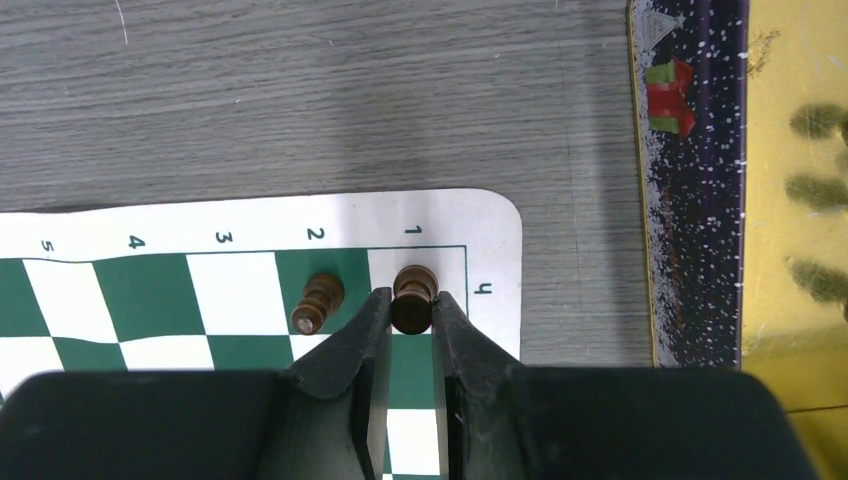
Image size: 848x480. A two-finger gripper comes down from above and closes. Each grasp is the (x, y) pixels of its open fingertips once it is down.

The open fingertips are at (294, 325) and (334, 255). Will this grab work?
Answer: Yes

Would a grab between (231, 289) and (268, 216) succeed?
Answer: No

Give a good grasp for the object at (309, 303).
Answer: [[280, 268], [363, 321]]

